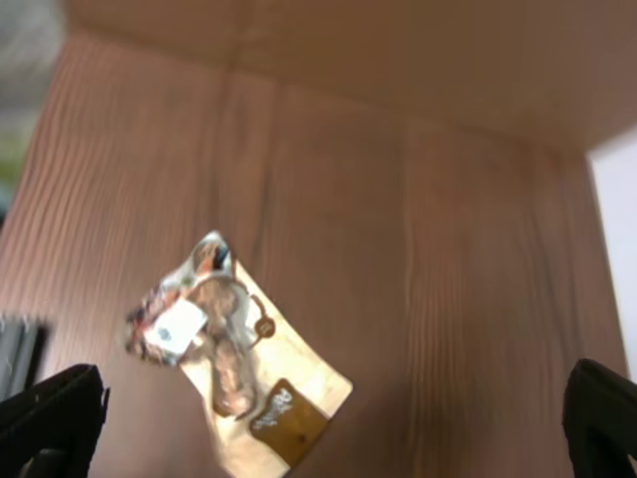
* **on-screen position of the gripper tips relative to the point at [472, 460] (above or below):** above
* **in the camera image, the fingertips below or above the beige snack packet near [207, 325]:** below
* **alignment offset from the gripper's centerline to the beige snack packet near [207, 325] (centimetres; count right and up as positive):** (-10, -18)
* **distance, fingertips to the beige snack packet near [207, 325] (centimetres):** 34
